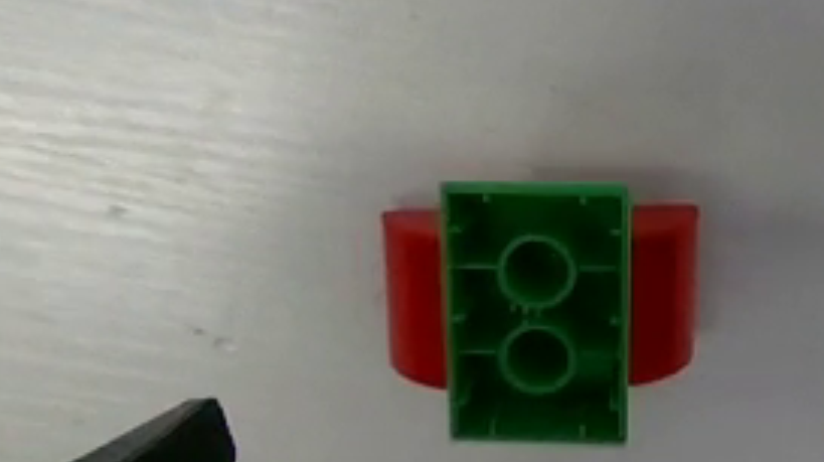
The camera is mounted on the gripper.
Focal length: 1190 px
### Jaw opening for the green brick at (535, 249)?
30 millimetres

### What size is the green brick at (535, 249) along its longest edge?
46 millimetres

